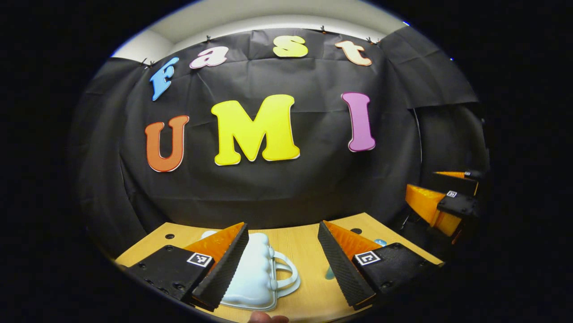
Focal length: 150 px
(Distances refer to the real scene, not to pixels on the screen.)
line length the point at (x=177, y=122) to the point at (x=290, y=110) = 20.5 inches.
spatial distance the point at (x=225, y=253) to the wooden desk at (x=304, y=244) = 19.5 inches.
